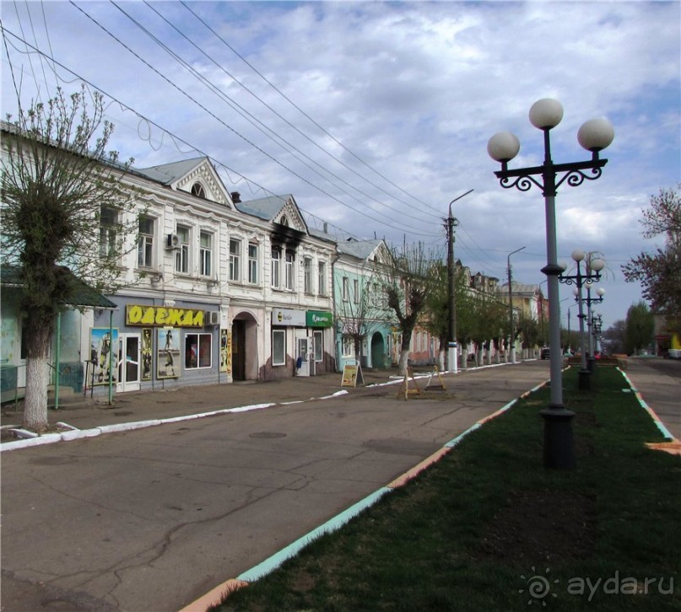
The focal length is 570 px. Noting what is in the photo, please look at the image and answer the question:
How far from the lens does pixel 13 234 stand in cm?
1010

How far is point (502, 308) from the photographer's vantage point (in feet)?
168

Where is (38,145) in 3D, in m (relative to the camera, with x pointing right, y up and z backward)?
(-5.44, 2.89, -10.19)

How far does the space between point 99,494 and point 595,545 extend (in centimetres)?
527

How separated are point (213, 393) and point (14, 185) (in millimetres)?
11030

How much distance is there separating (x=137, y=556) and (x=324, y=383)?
2048 centimetres

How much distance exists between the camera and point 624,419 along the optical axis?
12.1 metres

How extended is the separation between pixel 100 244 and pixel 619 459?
32.1 ft

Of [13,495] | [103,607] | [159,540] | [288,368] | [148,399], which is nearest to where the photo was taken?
[103,607]

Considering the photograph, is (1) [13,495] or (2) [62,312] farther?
(2) [62,312]

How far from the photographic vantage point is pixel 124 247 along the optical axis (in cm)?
1822

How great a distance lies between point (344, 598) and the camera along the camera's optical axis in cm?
377

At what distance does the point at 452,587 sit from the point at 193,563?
209cm

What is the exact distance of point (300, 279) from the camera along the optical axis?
29.5m

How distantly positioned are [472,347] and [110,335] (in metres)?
56.1

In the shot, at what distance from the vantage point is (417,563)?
4316 millimetres

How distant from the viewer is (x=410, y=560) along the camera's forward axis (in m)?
4.41

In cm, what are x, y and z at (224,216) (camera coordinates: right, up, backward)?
(-481, 371, -2339)

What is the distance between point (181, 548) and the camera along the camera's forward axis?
4.91m

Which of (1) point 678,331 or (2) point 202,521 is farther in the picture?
(1) point 678,331

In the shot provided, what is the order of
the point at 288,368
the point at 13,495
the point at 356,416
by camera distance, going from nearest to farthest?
the point at 13,495
the point at 356,416
the point at 288,368

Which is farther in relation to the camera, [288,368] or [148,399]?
[288,368]

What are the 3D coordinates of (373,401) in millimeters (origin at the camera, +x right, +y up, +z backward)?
(1017, -2961, -17500)
